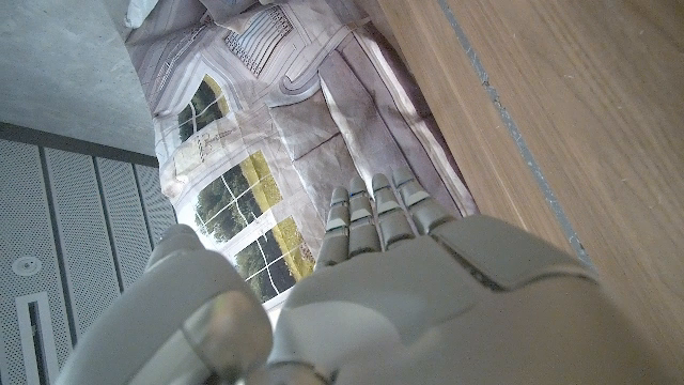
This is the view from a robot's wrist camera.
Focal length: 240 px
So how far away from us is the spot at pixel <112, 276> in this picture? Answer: 1117 mm
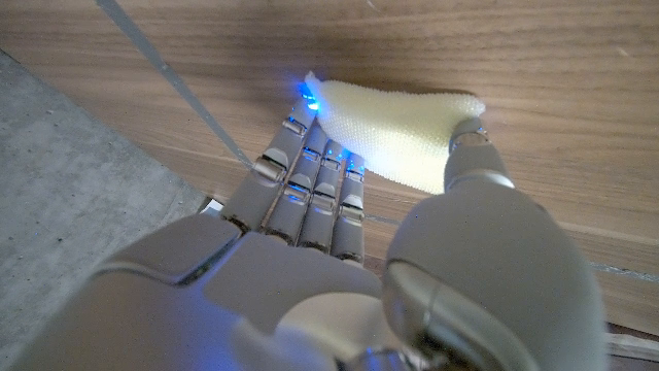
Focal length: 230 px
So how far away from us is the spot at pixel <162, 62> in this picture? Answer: 173 mm
